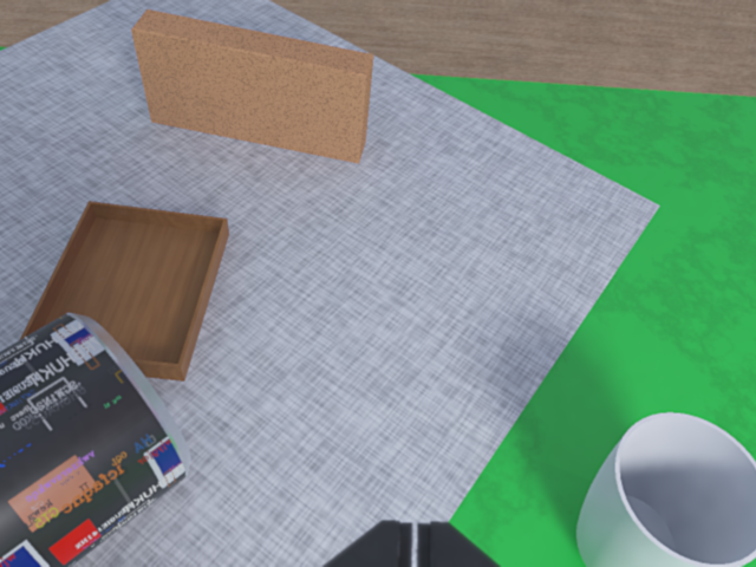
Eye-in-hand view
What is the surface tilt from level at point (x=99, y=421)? Approx. 33°
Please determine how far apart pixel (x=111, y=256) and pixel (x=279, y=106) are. Approx. 4.7 inches
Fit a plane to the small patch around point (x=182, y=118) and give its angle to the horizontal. Approx. 90°
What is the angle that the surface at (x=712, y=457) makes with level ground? Approx. 88°
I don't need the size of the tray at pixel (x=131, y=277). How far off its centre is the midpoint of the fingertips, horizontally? Approx. 7.7 inches
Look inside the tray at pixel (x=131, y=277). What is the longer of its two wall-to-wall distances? Approx. 3.3 inches
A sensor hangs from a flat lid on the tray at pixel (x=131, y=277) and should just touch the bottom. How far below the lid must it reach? Approx. 0.4 inches
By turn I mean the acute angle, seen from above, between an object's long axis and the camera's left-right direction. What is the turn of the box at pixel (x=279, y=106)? Approx. 11°
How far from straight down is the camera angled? Approx. 38°
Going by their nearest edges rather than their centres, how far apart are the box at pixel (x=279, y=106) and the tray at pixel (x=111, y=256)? Approx. 2.8 inches
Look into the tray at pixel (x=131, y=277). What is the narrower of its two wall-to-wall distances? Approx. 2.6 inches
